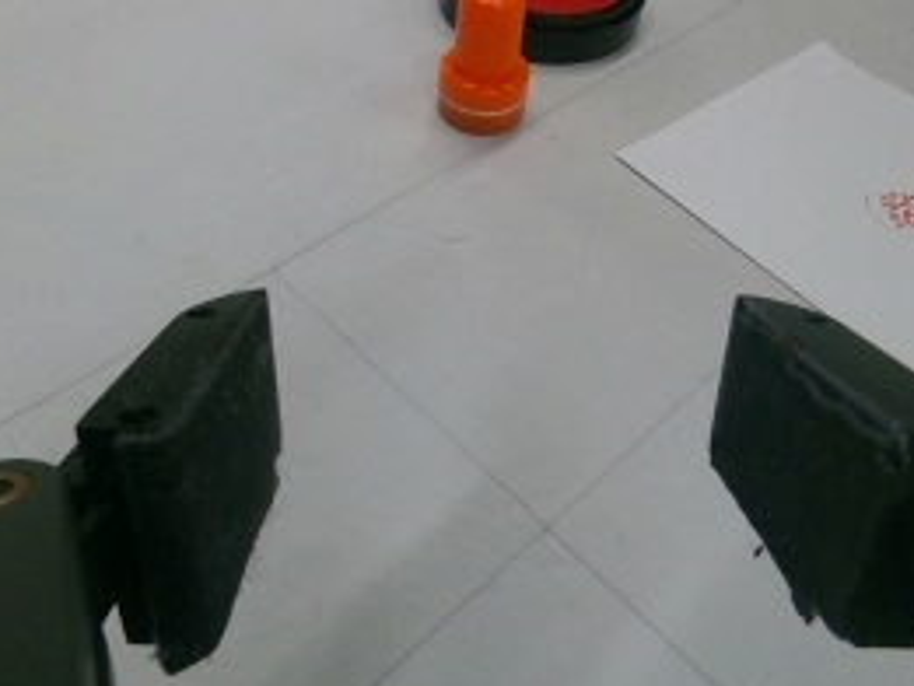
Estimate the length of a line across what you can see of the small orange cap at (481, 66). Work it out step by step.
Actual size ≈ 2.4 cm
Opposite edges: (442, 66), (527, 66)
Apparent size = 527 - 442 = 85 px
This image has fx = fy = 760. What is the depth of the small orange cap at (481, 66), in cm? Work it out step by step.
Depth = focal length × actual size / apparent size = 760 × 2.4 / 85 = 21.5 cm
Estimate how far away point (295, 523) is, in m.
0.148
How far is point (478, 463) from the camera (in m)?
0.158
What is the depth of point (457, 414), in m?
0.165
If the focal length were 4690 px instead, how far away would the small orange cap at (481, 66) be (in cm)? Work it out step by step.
Depth = focal length × actual size / apparent size = 4690 × 2.4 / 85 = 132.4 cm
